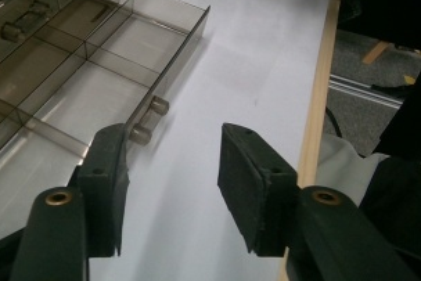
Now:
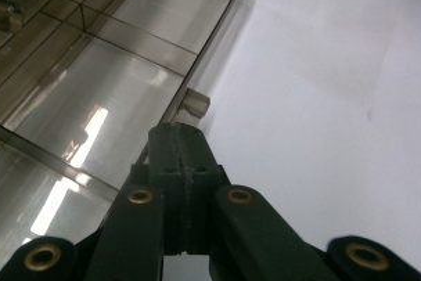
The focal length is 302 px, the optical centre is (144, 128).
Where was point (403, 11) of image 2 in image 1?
[291, 38]
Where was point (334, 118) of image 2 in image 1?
[233, 105]
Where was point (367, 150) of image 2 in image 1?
[253, 124]
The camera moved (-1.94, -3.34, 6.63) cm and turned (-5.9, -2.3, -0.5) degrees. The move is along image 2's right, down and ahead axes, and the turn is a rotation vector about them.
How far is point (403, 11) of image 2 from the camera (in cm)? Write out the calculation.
In image 1: (291, 38)
Lens distortion: small
Without the rotation = (291, 38) rotated by (5.9, 2.3, 0.5) degrees = (313, 2)
Shift in x = 313 − 403 = -90 px
Pixels from centre = 313 − 144 = 169 px
Depth = (focal length × move right − pixels from centre × move ahead) ÷ shift = (302 × (-1.94) − 169 × 6.63) ÷ (-90) = (-585.88 − 1120.47) ÷ (-90) = -1706.35 ÷ (-90) = 19.0 cm
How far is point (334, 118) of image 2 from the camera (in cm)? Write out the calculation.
In image 1: (233, 105)
Lens distortion: small
Without the rotation = (233, 105) rotated by (5.9, 2.3, 0.5) degrees = (248, 74)
Shift in x = 248 − 334 = -86 px
Pixels from centre = 248 − 144 = 104 px
Depth = (focal length × move right − pixels from centre × move ahead) ÷ shift = (302 × (-1.94) − 104 × 6.63) ÷ (-86) = (-585.88 − 689.52) ÷ (-86) = -1275.4 ÷ (-86) = 14.8 cm
